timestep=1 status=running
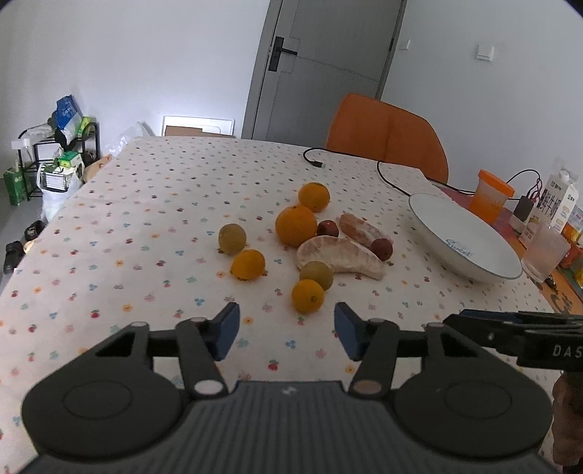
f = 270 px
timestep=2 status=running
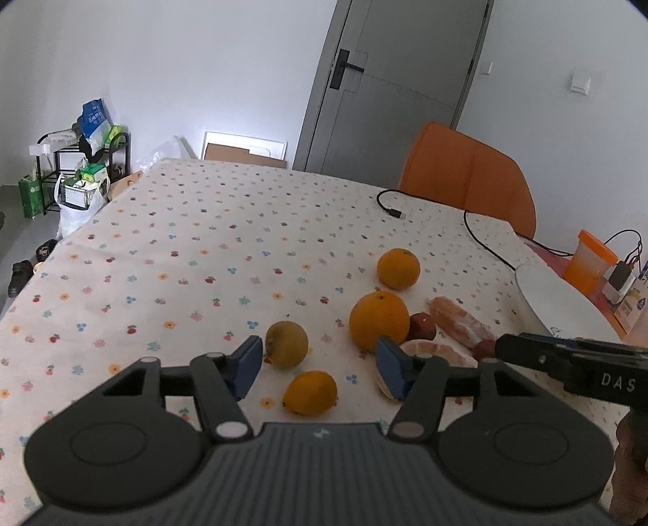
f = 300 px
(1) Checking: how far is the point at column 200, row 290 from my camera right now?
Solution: About 206 millimetres.
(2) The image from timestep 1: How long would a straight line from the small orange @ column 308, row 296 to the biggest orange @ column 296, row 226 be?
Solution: About 84 millimetres.
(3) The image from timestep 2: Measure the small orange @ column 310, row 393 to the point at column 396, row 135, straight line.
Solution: About 1720 millimetres.
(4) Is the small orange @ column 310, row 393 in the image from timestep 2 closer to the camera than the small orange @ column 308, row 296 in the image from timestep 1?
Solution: Yes.
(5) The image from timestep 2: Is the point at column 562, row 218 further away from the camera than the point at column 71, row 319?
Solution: Yes.
